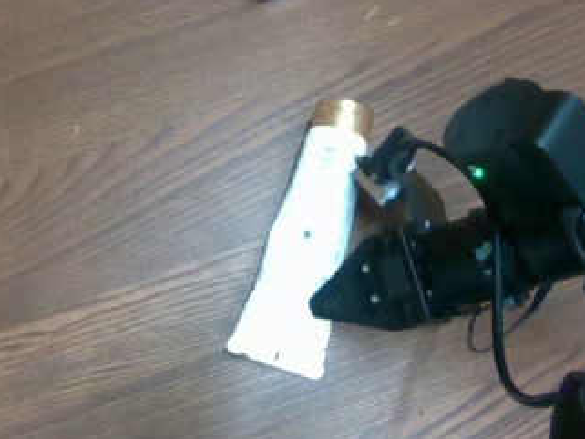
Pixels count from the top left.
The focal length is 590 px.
> Forward distance along the gripper's pointing direction, fingertips to the white tube at column 283, row 337 in inches? Number only.
11.3
> Right or left: which way to slide the gripper toward the white tube at column 283, row 337?
right
